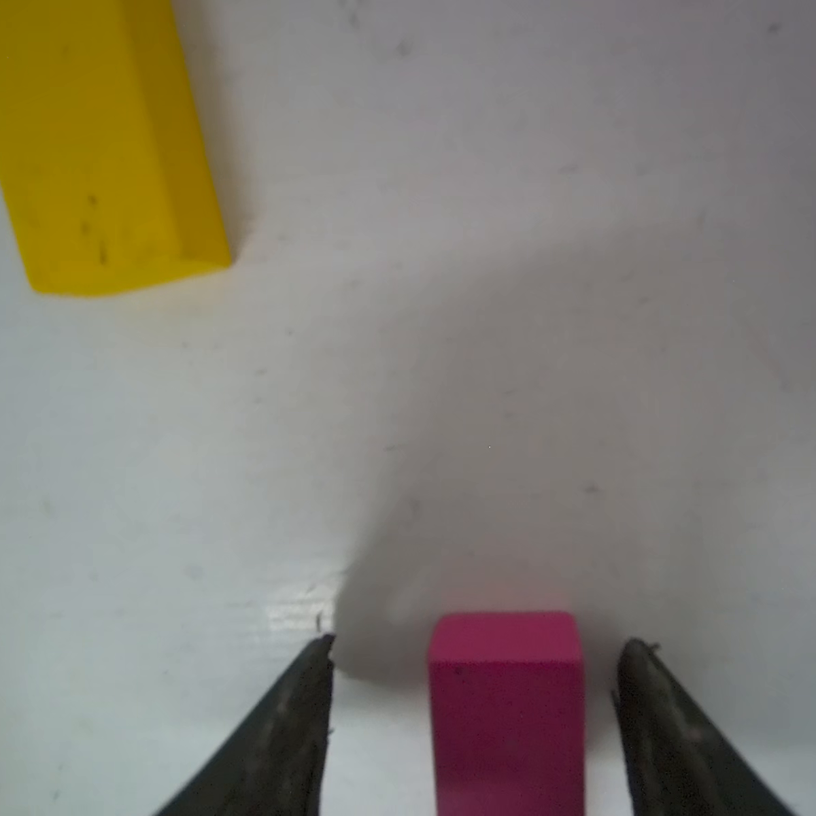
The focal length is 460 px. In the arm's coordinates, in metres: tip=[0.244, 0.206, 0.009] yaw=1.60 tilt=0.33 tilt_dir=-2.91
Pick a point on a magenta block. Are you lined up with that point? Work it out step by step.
Magenta block: at (505, 705)
Where the gripper would land: (486, 670)
Error right in the image ≈ 0.004 m
Error up in the image ≈ 0.003 m
Image right, in the arm's axes = (cos(yaw), sin(yaw)) = (cos(1.60), sin(1.60)) = (-0.029, 1.000)
Image up, in the arm's axes = (-sin(yaw), cos(yaw)) = (-1.000, -0.029)
Move = error right · image right + error up · image up = 0.004 · (-0.029, 1.000) + 0.003 · (-1.000, -0.029) = (-0.003, 0.004) m
New position = tip + move = (0.244, 0.206) + (-0.003, 0.004) = (0.241, 0.210) m
Length of the move = √((-0.003)² + 0.004²) = 0.005 m
Lined up (within 0.02 m)? 0.005 < 0.02, so yes
